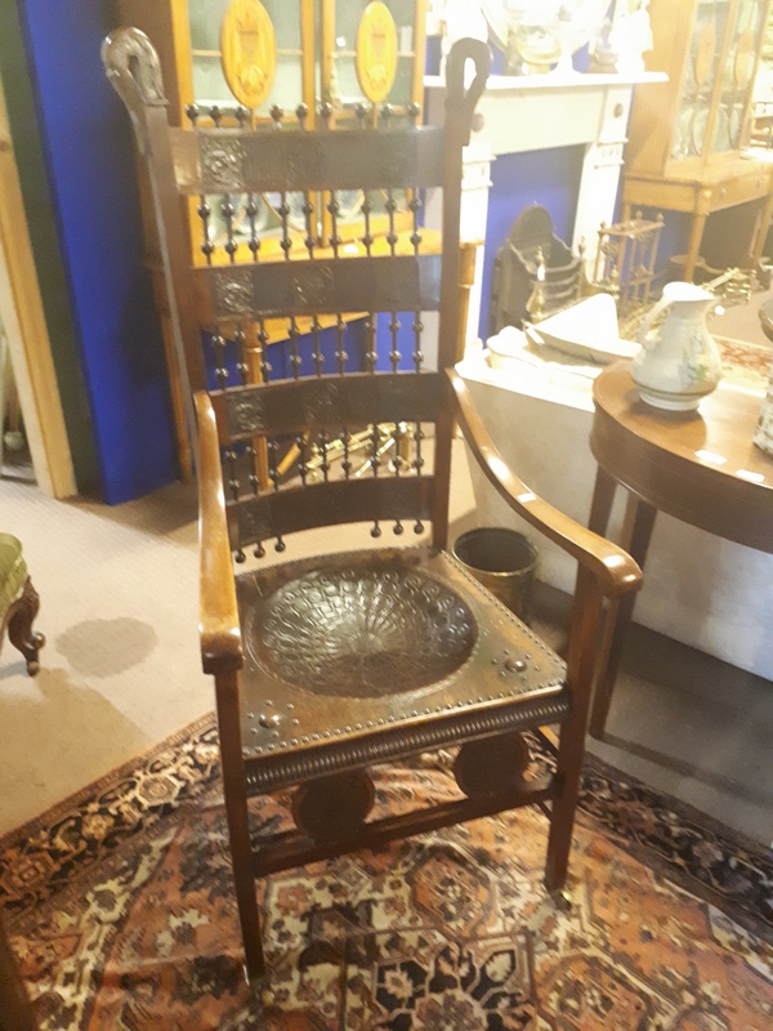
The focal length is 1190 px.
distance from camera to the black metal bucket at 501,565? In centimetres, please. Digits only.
276.3

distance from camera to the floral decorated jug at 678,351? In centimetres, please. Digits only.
208.0

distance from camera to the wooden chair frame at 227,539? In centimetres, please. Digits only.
178.2

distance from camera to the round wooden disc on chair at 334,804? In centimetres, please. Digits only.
187.3

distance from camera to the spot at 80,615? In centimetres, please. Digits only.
284.0

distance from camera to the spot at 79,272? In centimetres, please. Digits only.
301.9

